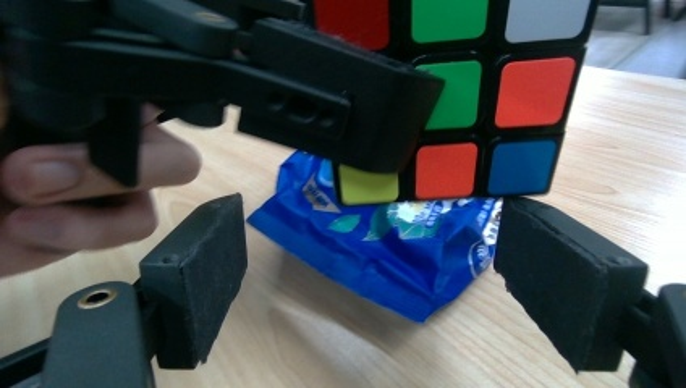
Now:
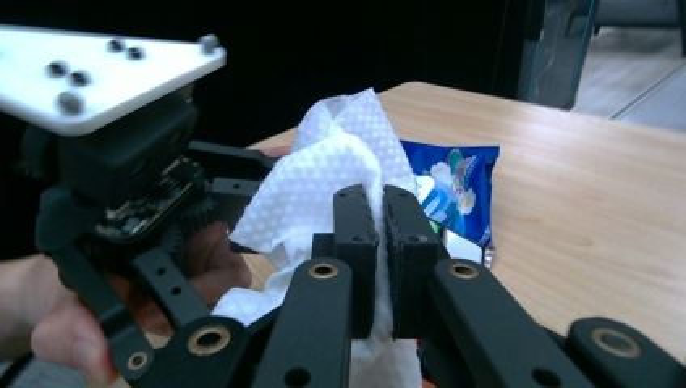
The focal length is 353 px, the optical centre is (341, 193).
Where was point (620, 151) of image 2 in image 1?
[627, 99]
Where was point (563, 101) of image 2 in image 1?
hidden
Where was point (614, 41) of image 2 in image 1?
hidden
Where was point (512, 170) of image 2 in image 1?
hidden
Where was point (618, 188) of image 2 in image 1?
[633, 135]
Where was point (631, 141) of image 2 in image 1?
[637, 89]
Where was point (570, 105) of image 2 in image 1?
hidden
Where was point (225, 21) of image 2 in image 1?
out of view
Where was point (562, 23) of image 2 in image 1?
out of view
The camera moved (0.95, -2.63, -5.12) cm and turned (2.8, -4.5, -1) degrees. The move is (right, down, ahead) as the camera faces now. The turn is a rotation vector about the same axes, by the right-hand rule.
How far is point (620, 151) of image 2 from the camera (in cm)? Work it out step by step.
In image 1: (627, 99)
Lens distortion: small
Without the rotation = (627, 99) rotated by (-2.8, 4.5, 1) degrees = (674, 117)
Shift in x = 674 − 620 = 54 px
Pixels from centre = 674 − 341 = 333 px
Depth = (focal length × move right − pixels from centre × move ahead) / shift = (353 × 0.95 − 333 × (-5.12)) / 54 = (335.35 − (-1704.96)) / 54 = 2040.31 / 54 = 37.8 cm
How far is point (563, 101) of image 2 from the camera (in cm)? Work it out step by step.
In image 1: hidden, so can't triangulate
Estimated depth ≈ 175.1 cm
